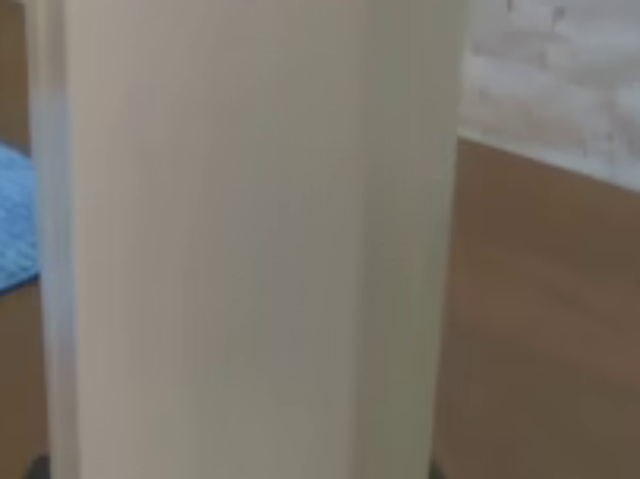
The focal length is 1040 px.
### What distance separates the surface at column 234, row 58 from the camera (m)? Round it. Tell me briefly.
0.05 meters, roughly.

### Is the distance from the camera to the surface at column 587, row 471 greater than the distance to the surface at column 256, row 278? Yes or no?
Yes

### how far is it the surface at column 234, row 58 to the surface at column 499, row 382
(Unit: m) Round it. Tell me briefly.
Around 0.34 meters.

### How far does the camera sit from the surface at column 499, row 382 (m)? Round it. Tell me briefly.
0.38 meters from the camera.

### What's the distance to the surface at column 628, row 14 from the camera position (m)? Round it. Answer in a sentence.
That's 0.49 meters.

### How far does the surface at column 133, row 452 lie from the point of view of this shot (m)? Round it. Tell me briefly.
Estimated at 0.06 meters.

